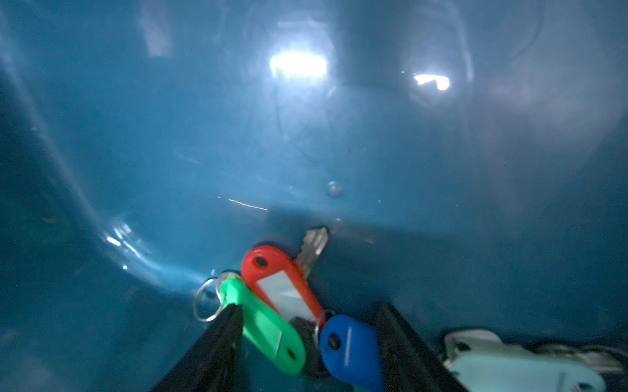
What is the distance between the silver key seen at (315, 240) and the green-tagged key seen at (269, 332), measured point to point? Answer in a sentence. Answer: The distance from the silver key seen at (315, 240) to the green-tagged key seen at (269, 332) is 1.8 inches.
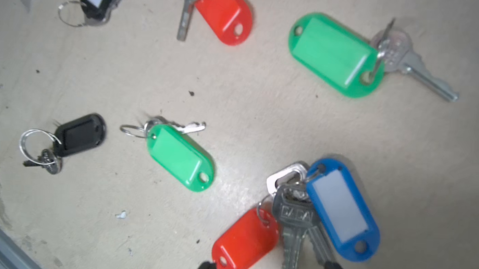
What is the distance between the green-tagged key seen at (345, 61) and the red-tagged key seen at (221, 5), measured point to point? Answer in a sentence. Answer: The distance from the green-tagged key seen at (345, 61) to the red-tagged key seen at (221, 5) is 2.8 inches.
